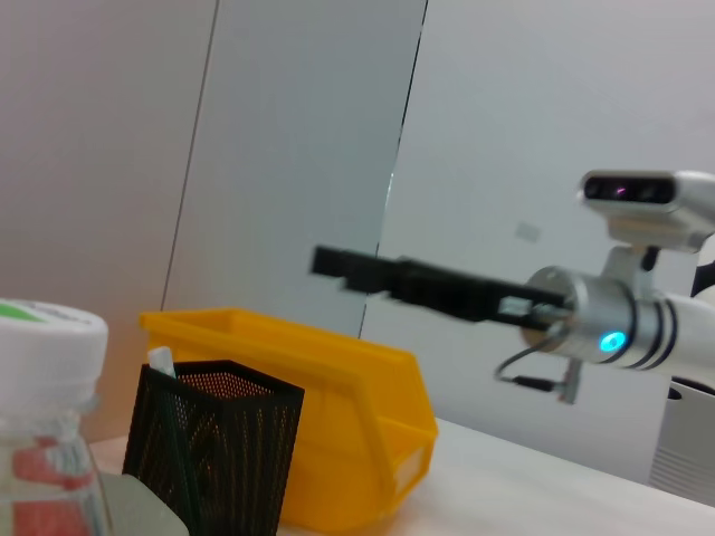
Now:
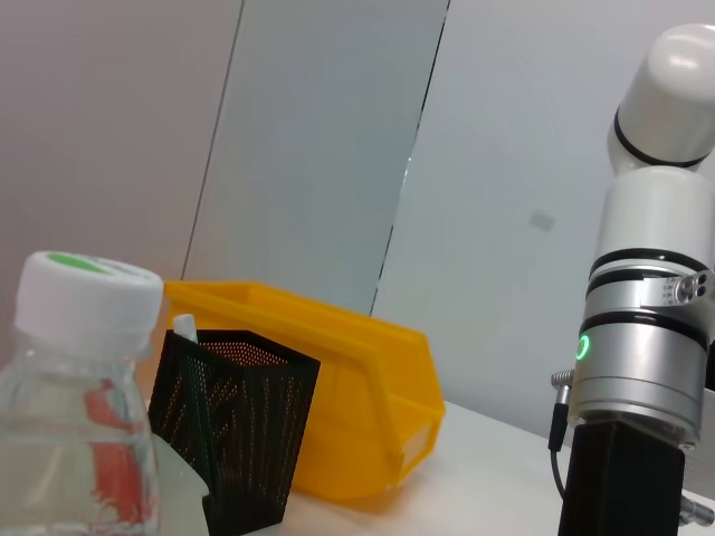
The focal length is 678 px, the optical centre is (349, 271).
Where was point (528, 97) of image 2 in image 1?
[507, 108]
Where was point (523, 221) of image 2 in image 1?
[509, 232]
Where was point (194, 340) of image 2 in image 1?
[172, 373]
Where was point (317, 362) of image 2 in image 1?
[302, 390]
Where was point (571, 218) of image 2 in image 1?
[556, 227]
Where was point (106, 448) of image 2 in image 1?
[51, 512]
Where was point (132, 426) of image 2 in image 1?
[80, 485]
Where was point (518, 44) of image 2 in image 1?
[494, 55]
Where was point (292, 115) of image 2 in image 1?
[268, 137]
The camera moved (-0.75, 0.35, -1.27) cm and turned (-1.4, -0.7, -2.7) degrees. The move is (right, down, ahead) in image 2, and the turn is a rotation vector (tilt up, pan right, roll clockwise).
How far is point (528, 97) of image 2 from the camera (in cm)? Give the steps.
Same point in image 1: (507, 108)
Lens distortion: small
Corrected for the turn = (507, 108) rotated by (1.4, 0.7, 2.7) degrees = (525, 98)
Disparity in x = 525 - 528 = -3 px, too small to triangulate
Depth by eye ≈ 91.7 cm
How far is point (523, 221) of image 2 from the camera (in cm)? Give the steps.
Same point in image 1: (509, 232)
Lens distortion: small
Corrected for the turn = (509, 232) rotated by (1.4, 0.7, 2.7) degrees = (520, 223)
Disparity in x = 520 - 523 = -3 px, too small to triangulate
Depth by eye ≈ 92.1 cm
